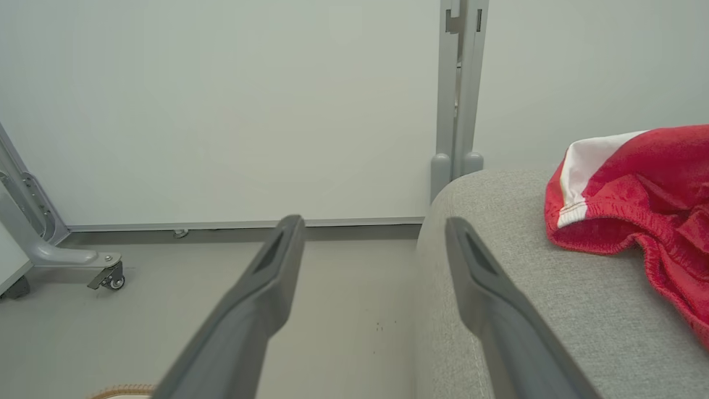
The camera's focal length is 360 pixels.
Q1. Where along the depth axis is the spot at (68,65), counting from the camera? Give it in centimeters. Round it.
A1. 69 centimeters, roughly.

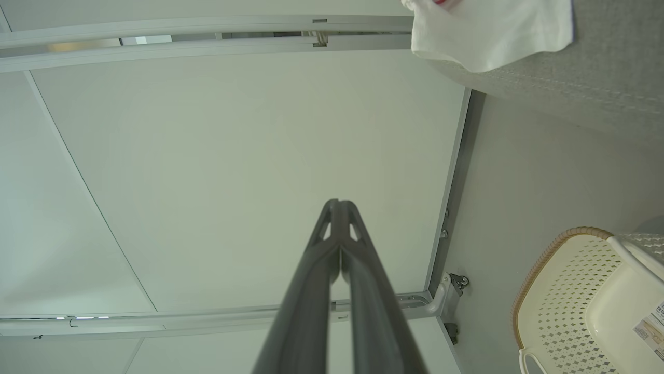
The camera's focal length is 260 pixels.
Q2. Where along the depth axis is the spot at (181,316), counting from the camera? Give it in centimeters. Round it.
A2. 106 centimeters, roughly.

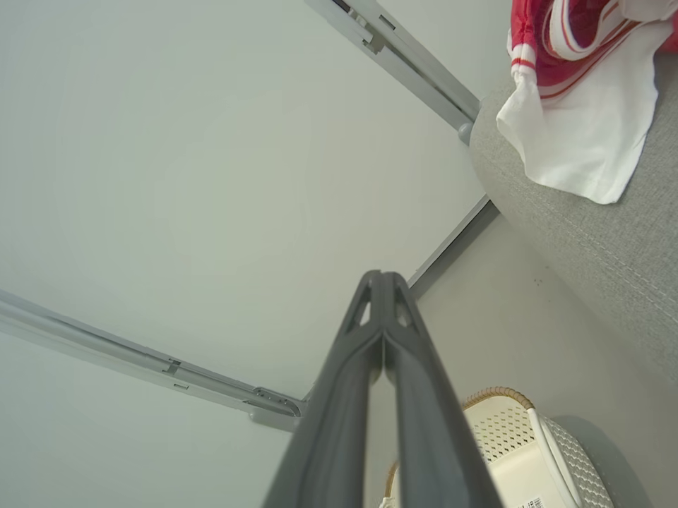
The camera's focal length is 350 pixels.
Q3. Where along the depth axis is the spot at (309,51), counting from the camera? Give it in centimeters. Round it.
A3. 66 centimeters, roughly.

